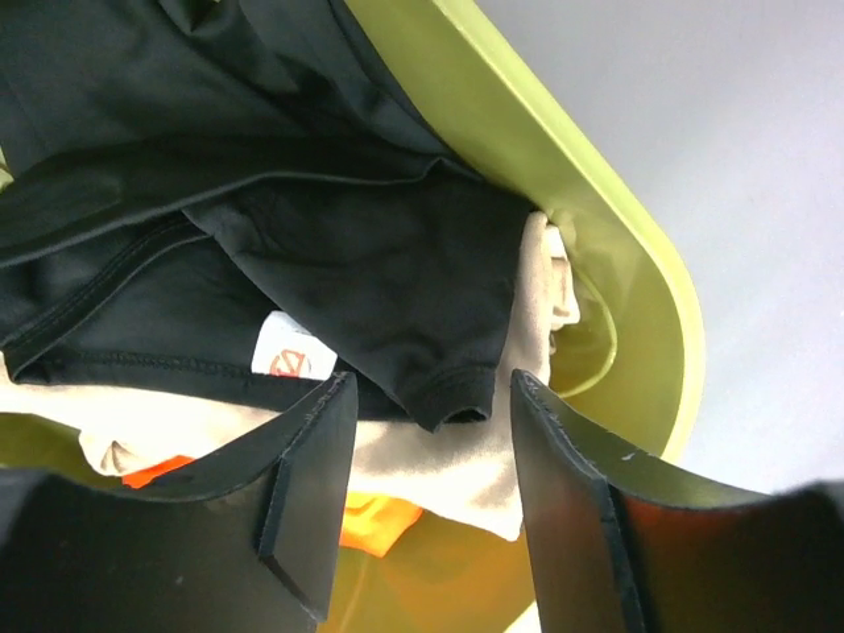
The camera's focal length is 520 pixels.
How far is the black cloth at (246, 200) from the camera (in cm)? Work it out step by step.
Actual span: about 21.3 cm
Endpoints: (21, 174), (521, 232)
Apparent span = sqrt((521 - 21)^2 + (232 - 174)^2) = 503 px
Depth = focal length * actual span / apparent span = 520 * 21.3 / 503 = 22.0 cm
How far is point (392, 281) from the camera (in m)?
0.20
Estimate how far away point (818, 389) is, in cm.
43.1
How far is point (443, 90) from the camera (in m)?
0.18
